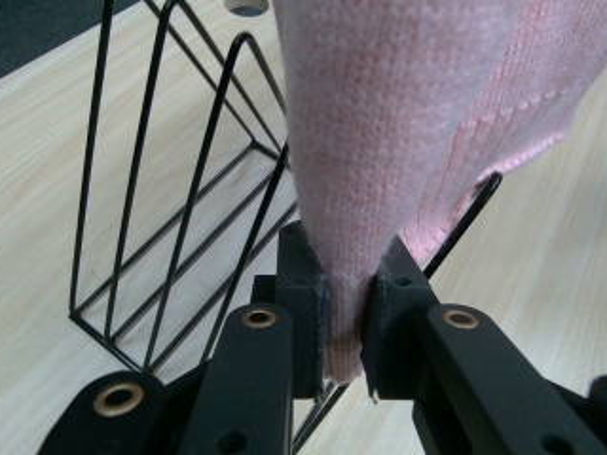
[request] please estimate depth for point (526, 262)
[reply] 32.3 centimeters
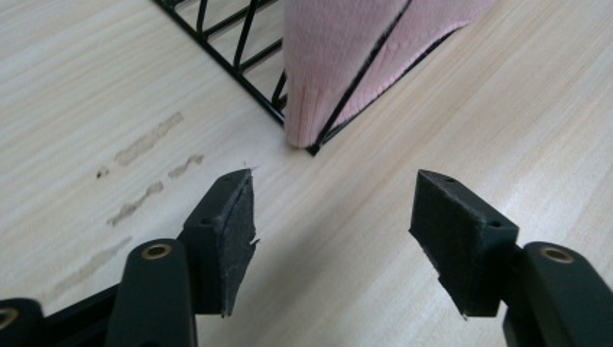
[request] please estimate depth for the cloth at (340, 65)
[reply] 11.8 centimeters
